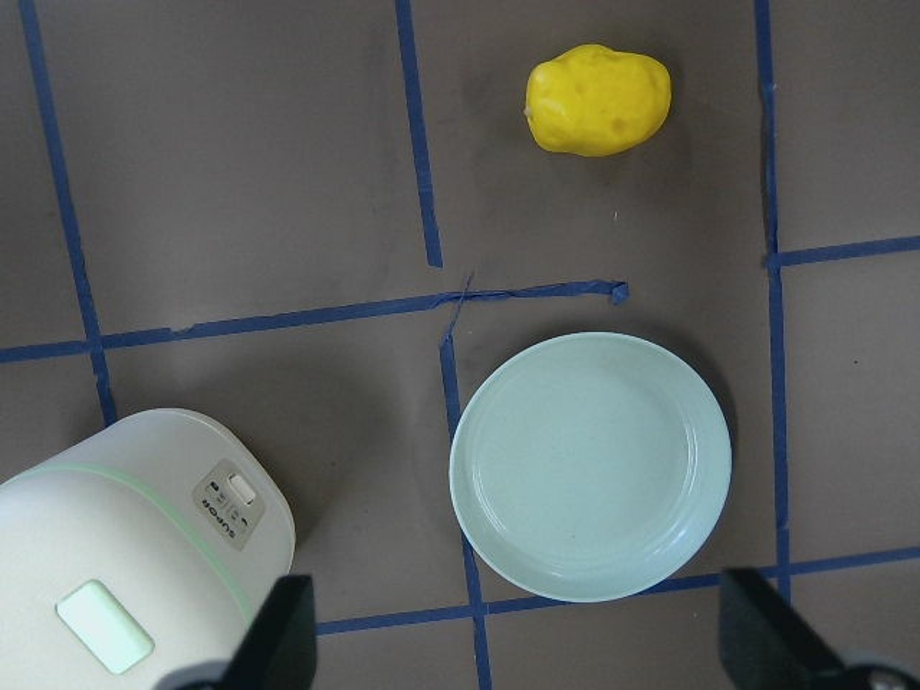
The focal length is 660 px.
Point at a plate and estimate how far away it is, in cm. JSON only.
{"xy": [592, 446], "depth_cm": 47.4}
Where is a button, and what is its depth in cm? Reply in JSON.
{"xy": [237, 482], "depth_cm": 40.3}
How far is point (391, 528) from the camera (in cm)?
49.1
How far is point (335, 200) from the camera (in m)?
0.449
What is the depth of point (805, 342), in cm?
47.3
